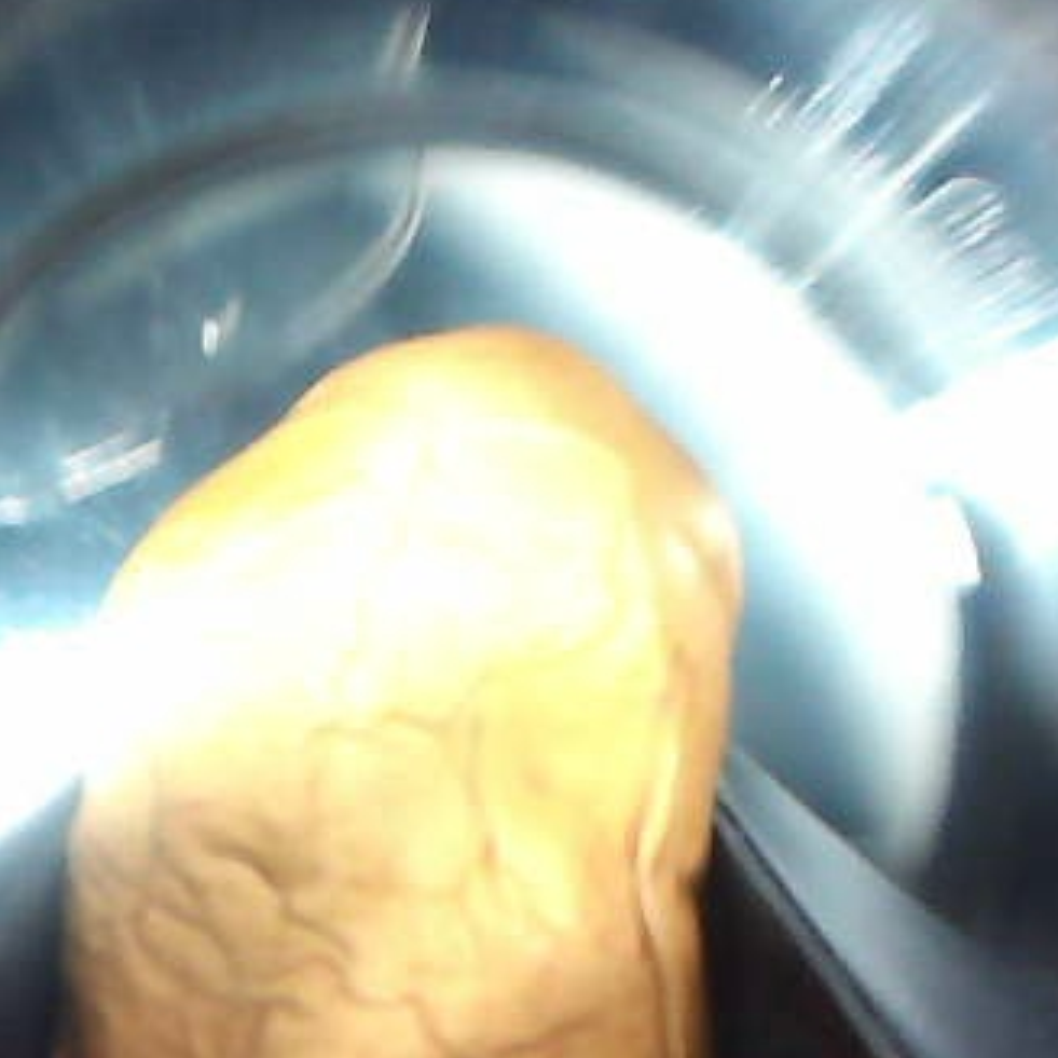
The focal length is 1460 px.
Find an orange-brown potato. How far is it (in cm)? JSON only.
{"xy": [389, 930], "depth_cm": 9.3}
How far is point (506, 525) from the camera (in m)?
0.102
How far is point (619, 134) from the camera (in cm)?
17.2
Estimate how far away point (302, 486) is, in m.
0.105
